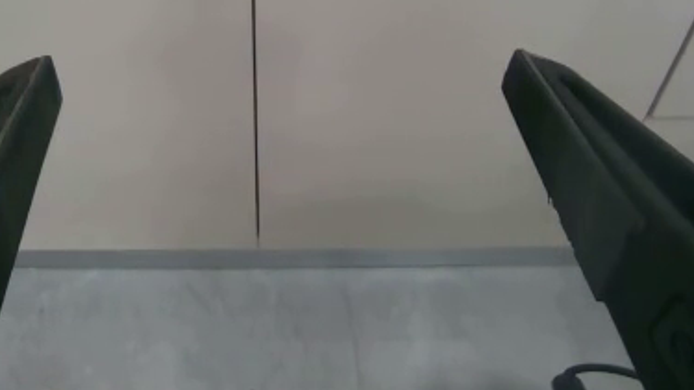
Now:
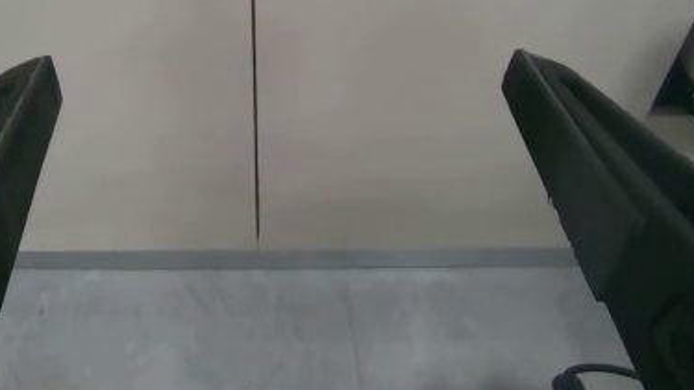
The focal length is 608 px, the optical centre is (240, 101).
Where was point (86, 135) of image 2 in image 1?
[85, 135]
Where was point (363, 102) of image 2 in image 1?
[363, 102]
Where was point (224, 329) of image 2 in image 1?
[224, 329]
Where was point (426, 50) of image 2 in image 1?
[426, 51]
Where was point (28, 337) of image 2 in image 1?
[28, 336]
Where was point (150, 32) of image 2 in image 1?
[150, 32]
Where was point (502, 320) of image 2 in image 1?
[501, 320]
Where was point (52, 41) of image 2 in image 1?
[52, 41]
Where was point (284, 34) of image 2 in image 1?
[284, 34]
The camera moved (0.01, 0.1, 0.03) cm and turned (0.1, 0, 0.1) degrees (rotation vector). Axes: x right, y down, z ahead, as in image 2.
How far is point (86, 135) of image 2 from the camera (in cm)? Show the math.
Match in image 1: (85, 135)
Lens distortion: small
With the camera's turn undone = (85, 135) rotated by (-0.1, 0, -0.1) degrees = (85, 136)
Parallax in x = 85 − 86 = -1 px, too small to triangulate
Estimated depth ≈ 62.8 cm
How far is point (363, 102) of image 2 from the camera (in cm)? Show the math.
Match in image 1: (363, 102)
Lens distortion: small
With the camera's turn undone = (363, 102) rotated by (-0.1, 0, -0.1) degrees = (363, 103)
Parallax in y = 103 − 102 = 1 px, too small to triangulate
Estimated depth ≈ 60.0 cm
